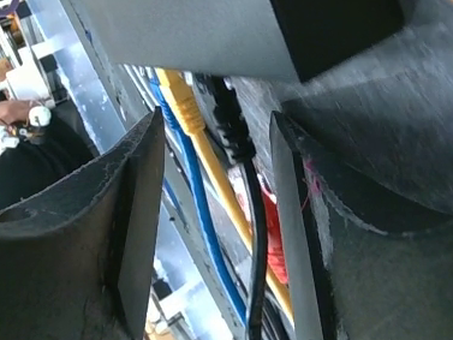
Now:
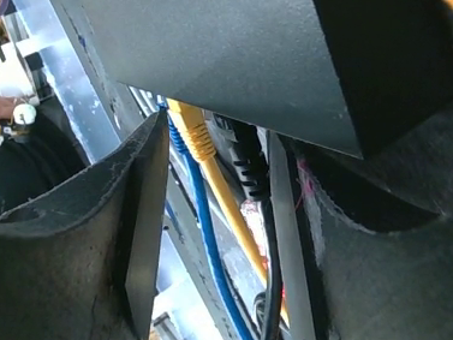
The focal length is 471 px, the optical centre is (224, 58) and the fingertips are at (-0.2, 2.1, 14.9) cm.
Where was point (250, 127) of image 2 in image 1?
[230, 92]
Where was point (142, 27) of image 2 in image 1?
out of view
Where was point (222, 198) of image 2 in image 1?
[213, 173]
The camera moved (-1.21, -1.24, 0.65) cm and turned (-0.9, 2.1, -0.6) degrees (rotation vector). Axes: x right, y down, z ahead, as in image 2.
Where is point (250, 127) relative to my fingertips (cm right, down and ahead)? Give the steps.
Same point in image 1: (230, 92)
Lens distortion: small
Without the rotation = (230, 92) rotated by (0.9, -2.1, 0.6) degrees = (212, 85)
Shift in y = 85 − 127 = -42 px
Pixels from centre = 85 − 58 = 27 px
Depth = (focal length × move down − pixels from centre × move ahead) / shift = (471 × (-1.24) − 27 × 0.65) / (-42) = (-584.04 − 17.55) / (-42) = -601.59 / (-42) = 14.3 cm
Right of the camera = (x − centre x) × depth / focal length = (250 − 224) × 14.3 / 471 = 0.8 cm
Down from the camera = (y − centre y) × depth / focal length = (127 − 58) × 14.3 / 471 = 2.1 cm
From the fingertips = (right, down, depth) − fingertips = (0.8, 2.1, 14.3) − (-0.2, 2.1, 14.9) = (1.0, 0.0, -0.6) cm
If I closed now, would that point be between the fingertips? yes
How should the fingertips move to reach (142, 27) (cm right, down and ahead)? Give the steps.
Same point in image 1: out of view, so can't triangulate
Estimated depth ≈ 14.6 cm
Right of the camera = (x − centre x) × depth / focal length = (142 − 224) × 14.6 / 471 = -2.5 cm
Down from the camera = (y − centre y) × depth / focal length = (27 − 58) × 14.6 / 471 = -1.0 cm
From the fingertips = (right, down, depth) − fingertips = (-2.5, -1.0, 14.6) − (-0.2, 2.1, 14.9) = (-2.3, -3.1, -0.3) cm
If I closed now, would that point be between the fingertips? no
